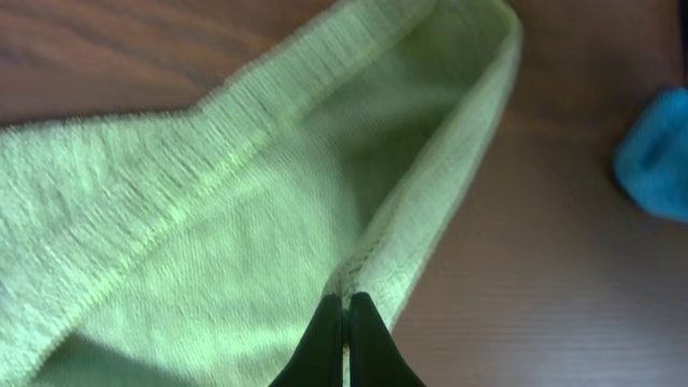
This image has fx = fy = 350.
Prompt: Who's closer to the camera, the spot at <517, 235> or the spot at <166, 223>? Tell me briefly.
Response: The spot at <166, 223> is nearer.

